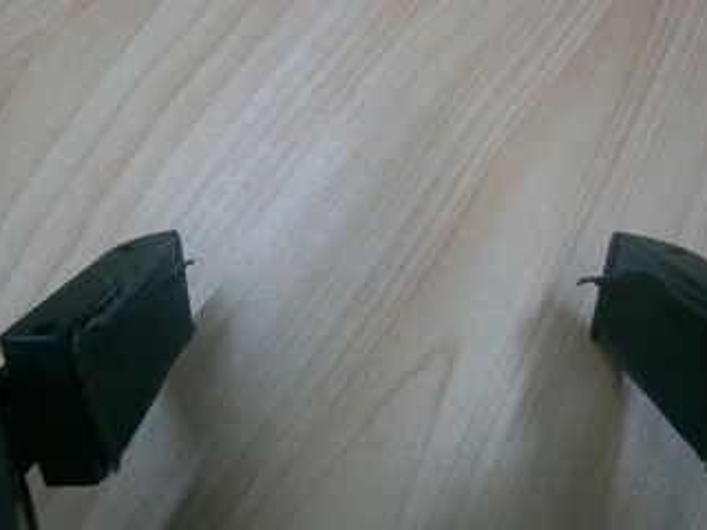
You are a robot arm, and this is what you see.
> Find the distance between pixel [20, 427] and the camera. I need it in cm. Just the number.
6.1
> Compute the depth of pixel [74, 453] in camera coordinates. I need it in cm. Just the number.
6.4
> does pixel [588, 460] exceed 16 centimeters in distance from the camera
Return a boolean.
False
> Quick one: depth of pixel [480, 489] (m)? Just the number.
0.089
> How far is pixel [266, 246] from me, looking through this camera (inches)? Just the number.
4.3
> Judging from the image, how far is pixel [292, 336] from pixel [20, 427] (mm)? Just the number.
50
